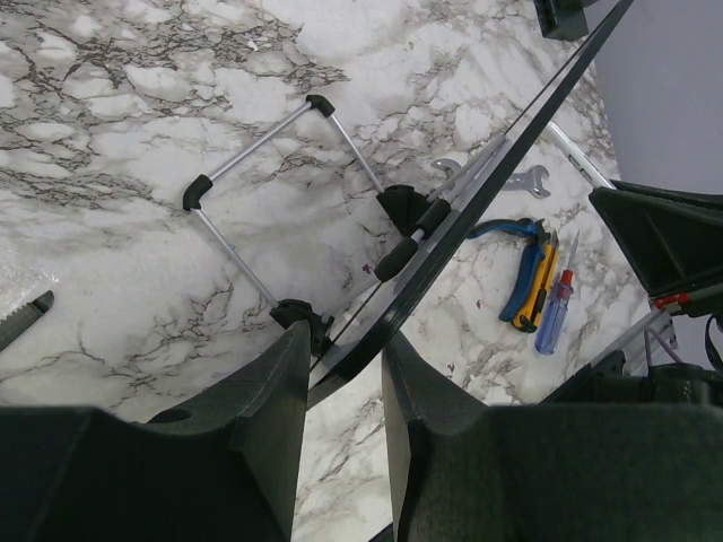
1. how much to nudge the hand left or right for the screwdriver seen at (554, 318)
right: 23.3 centimetres
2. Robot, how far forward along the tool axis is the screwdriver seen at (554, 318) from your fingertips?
around 21.9 centimetres
